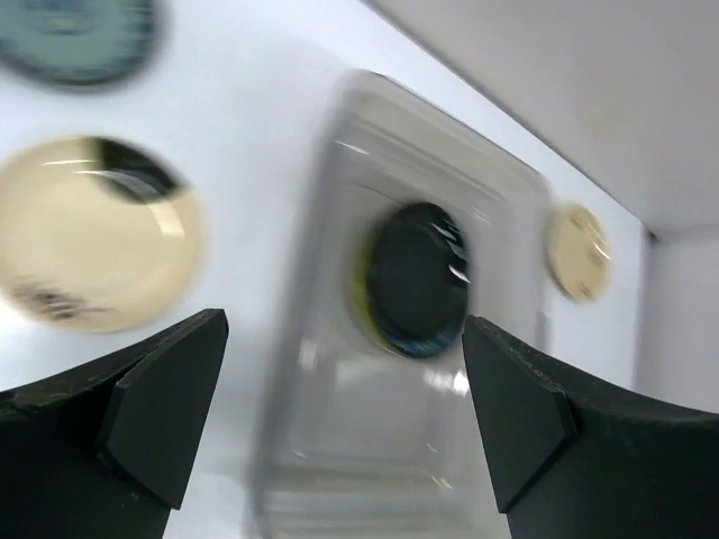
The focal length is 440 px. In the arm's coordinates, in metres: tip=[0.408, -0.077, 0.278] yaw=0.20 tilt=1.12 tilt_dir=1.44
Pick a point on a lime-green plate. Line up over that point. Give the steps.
Lime-green plate: at (362, 275)
Spot straight below the gripper: (175, 327)
Error right in the picture ≈ 0.167 m
Error up in the picture ≈ 0.054 m
Picture right, in the arm's axes = (cos(yaw), sin(yaw)) = (cos(0.20), sin(0.20)) = (0.980, 0.199)
Picture up, in the arm's axes = (-sin(yaw), cos(yaw)) = (-0.199, 0.980)
Move = error right × picture right + error up × picture up = 0.167 × (0.980, 0.199) + 0.054 × (-0.199, 0.980) = (0.153, 0.086) m
Goal = tip + move = (0.408, -0.077) + (0.153, 0.086) = (0.561, 0.009) m
Length of the move = √(0.153² + 0.086²) = 0.176 m
Already lined up (within 0.02 m)? 0.176 ≥ 0.02, so no
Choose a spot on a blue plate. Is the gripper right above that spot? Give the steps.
Blue plate: at (73, 34)
Spot straight below the gripper: (175, 327)
Error right in the picture ≈ -0.093 m
Error up in the picture ≈ 0.228 m
Picture right, in the arm's axes = (cos(yaw), sin(yaw)) = (cos(0.20), sin(0.20)) = (0.980, 0.199)
Picture up, in the arm's axes = (-sin(yaw), cos(yaw)) = (-0.199, 0.980)
Move = error right × picture right + error up × picture up = -0.093 × (0.980, 0.199) + 0.228 × (-0.199, 0.980) = (-0.137, 0.205) m
Goal = tip + move = (0.408, -0.077) + (-0.137, 0.205) = (0.271, 0.128) m
Length of the move = √((-0.137)² + 0.205²) = 0.247 m
Lined up (within 0.02 m)? 0.247 ≥ 0.02, so no
